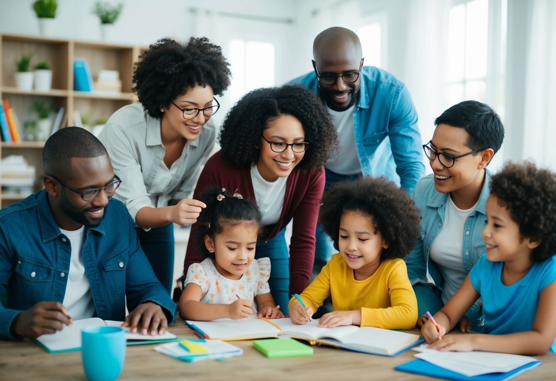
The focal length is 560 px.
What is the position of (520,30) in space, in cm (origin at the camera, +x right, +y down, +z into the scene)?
(159, -105, 366)

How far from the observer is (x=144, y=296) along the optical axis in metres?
1.69

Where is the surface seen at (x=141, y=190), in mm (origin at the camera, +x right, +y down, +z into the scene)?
(-520, -1, 2131)

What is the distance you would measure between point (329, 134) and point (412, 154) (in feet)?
1.93

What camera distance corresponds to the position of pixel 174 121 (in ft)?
6.91

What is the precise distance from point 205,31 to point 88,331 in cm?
549

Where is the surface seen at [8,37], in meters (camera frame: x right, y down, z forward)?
(-2.37, -1.35, 4.91)

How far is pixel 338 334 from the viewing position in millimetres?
1455

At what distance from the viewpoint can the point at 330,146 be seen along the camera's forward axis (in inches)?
83.9

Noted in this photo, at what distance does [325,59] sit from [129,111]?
813 millimetres

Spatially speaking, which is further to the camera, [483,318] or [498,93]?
[498,93]

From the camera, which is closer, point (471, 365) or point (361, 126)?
point (471, 365)

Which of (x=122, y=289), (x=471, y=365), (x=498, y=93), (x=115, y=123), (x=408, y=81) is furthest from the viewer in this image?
(x=408, y=81)

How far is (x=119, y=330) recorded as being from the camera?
1176 mm

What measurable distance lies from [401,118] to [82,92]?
3.52 m

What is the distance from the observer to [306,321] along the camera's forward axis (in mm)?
1584

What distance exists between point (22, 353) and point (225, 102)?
17.4 feet

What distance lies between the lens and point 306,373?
121 cm

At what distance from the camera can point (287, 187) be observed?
2152 millimetres

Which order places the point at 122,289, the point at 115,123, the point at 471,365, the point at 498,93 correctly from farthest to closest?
the point at 498,93, the point at 115,123, the point at 122,289, the point at 471,365

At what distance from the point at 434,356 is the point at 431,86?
3.47m

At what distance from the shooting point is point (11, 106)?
5133 mm

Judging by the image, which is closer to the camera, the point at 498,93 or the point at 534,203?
the point at 534,203
